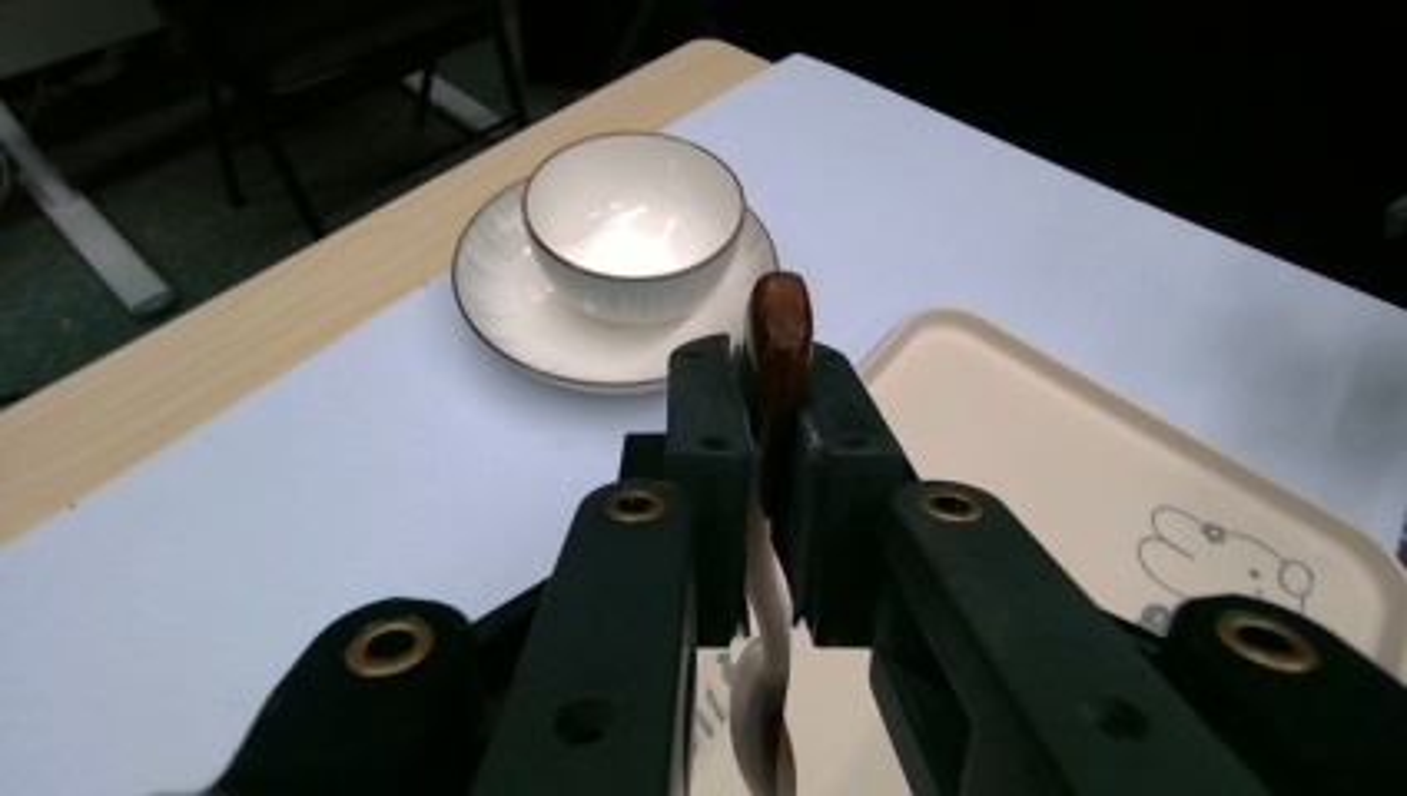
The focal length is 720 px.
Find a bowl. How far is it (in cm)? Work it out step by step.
Pixel: (632, 197)
Edges: (529, 228), (741, 228)
Size in the image = 741 - 529 = 212 px
True size: about 11.1 cm
Depth = focal length * true size / size in the image = 720 * 11.1 / 212 = 37.7 cm
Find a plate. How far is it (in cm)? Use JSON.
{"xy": [592, 356], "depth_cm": 39.3}
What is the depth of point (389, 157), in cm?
146.4
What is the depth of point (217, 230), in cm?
132.6
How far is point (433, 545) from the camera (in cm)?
33.0
